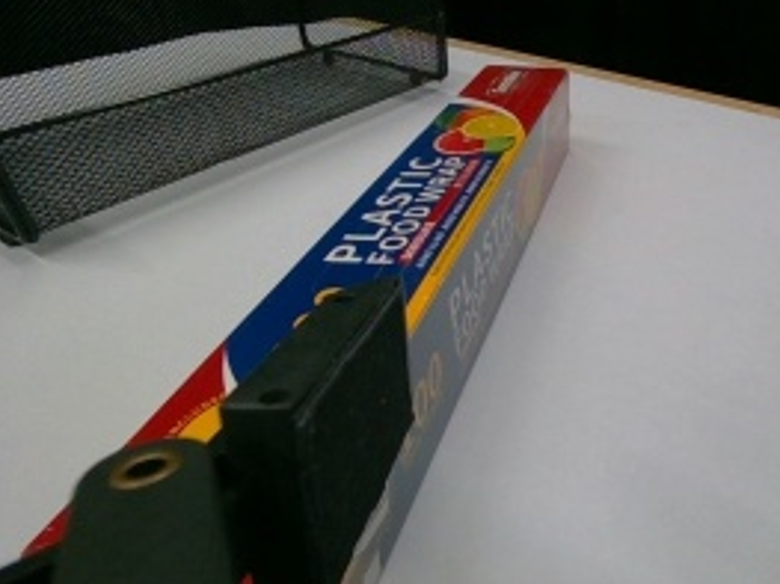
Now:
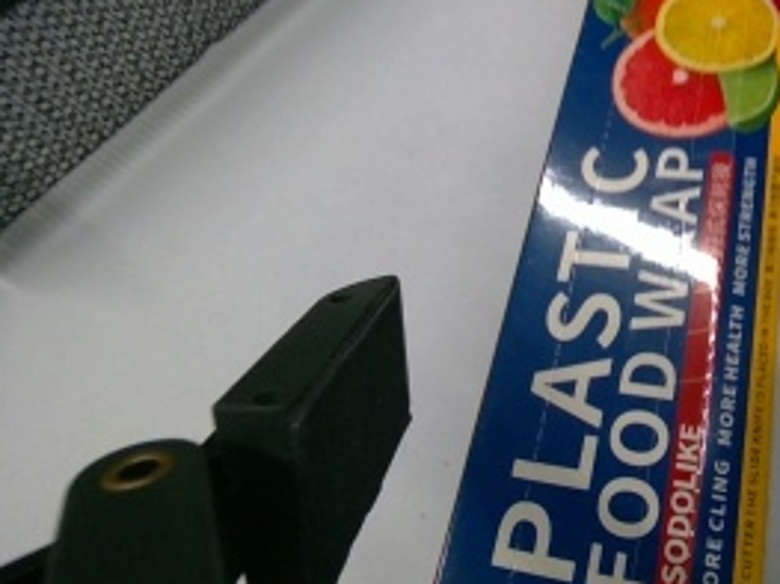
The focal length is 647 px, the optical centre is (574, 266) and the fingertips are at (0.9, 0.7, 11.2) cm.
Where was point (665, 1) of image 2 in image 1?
[469, 120]
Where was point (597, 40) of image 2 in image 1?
[432, 131]
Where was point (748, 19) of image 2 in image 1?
[506, 124]
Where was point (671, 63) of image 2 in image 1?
[464, 136]
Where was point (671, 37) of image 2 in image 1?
[468, 129]
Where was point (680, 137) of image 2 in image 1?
[459, 154]
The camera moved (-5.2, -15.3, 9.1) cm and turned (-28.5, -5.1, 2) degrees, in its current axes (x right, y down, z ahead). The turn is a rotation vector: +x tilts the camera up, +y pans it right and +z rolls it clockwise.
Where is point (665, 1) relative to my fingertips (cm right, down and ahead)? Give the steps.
Same point in image 1: (469, 120)
Lens distortion: small
Corrected for the turn = (469, 120) rotated by (28.5, 5.1, -2) degrees = (494, -291)
Parallax in y = -291 - 1 = -292 px
Pixels from centre = -291 - 266 = -557 px
Depth = (focal length · move down - pixels from centre · move ahead) / parallax = (647 · (-15.3) - (-557) · 9.1) / (-292) = (-9899.1 - (-5068.7)) / (-292) = -4830.4 / (-292) = 16.5 cm
Right of the camera = (x - centre x) · depth / focal length = (665 - 574) · 16.5 / 647 = 2.3 cm
Down from the camera = (y - centre y) · depth / focal length = (1 - 266) · 16.5 / 647 = -6.8 cm
From the fingertips = (right, down, depth) - fingertips = (2.3, -6.8, 16.5) - (0.9, 0.7, 11.2) = (1.4, -7.5, 5.3) cm
Would closing now pinch that exact spot? no
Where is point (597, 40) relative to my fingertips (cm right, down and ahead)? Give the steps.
Same point in image 1: (432, 131)
Lens distortion: small
Corrected for the turn = (432, 131) rotated by (28.5, 5.1, -2) degrees = (450, -269)
Parallax in y = -269 - 40 = -309 px
Pixels from centre = -269 - 266 = -535 px
Depth = (focal length · move down - pixels from centre · move ahead) / parallax = (647 · (-15.3) - (-535) · 9.1) / (-309) = (-9899.1 - (-4868.5)) / (-309) = -5030.6 / (-309) = 16.3 cm
Right of the camera = (x - centre x) · depth / focal length = (597 - 574) · 16.3 / 647 = 0.6 cm
Down from the camera = (y - centre y) · depth / focal length = (40 - 266) · 16.3 / 647 = -5.7 cm
From the fingertips = (right, down, depth) - fingertips = (0.6, -5.7, 16.3) - (0.9, 0.7, 11.2) = (-0.3, -6.4, 5.1) cm
Would closing now pinch that exact spot? no
